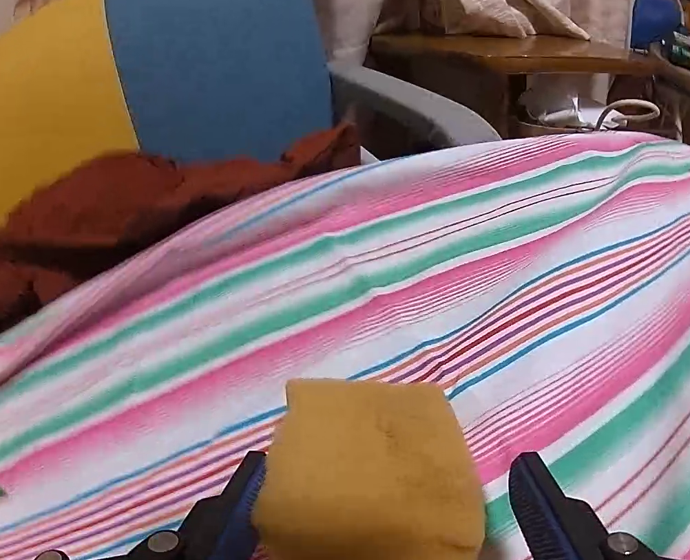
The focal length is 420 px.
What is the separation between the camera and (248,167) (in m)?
0.40

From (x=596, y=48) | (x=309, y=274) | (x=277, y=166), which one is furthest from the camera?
(x=596, y=48)

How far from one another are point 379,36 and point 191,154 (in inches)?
21.71

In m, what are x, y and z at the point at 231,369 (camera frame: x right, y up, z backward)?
(-0.055, -0.041, -0.195)

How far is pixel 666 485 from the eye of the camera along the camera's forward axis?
0.353 feet

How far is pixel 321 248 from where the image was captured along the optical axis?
25.4 centimetres

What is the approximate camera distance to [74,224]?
34.3 cm

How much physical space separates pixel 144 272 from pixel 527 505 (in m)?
0.24

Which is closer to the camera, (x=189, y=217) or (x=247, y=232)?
(x=247, y=232)

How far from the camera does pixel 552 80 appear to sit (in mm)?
722

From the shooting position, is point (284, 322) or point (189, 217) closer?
point (284, 322)

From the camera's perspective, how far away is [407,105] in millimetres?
512

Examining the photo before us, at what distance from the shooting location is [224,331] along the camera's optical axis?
21.5 cm

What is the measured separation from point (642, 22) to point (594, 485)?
5.507 ft

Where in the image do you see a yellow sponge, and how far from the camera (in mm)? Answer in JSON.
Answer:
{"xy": [374, 489], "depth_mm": 87}

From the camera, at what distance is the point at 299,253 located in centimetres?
25.4

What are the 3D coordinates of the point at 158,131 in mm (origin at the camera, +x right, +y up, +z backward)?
(-345, 282, -694)

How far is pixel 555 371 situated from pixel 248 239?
189mm
